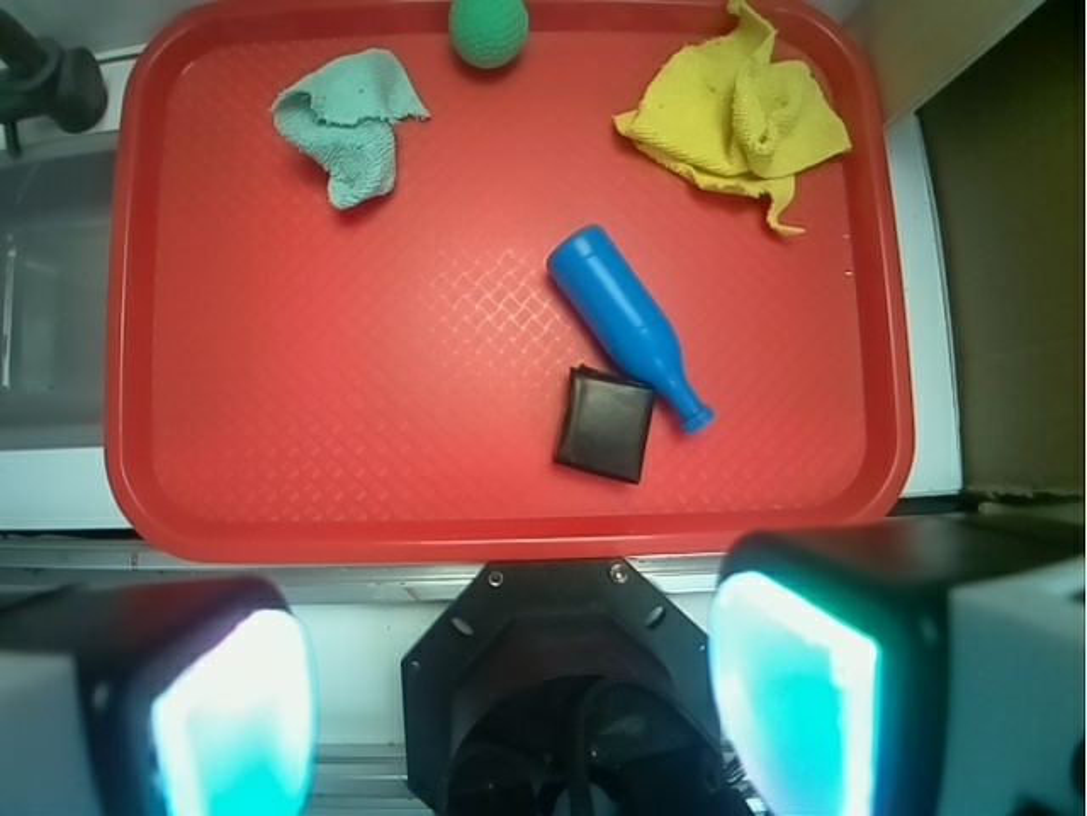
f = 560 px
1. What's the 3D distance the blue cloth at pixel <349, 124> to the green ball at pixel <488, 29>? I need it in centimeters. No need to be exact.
8 centimeters
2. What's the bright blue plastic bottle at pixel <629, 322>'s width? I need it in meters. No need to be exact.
0.03 meters
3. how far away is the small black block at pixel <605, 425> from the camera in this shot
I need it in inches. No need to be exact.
10 inches
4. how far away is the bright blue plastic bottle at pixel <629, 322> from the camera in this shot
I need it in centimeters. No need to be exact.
26 centimeters
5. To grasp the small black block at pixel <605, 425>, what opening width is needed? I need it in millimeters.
40 millimeters
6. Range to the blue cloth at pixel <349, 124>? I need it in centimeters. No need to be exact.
26 centimeters
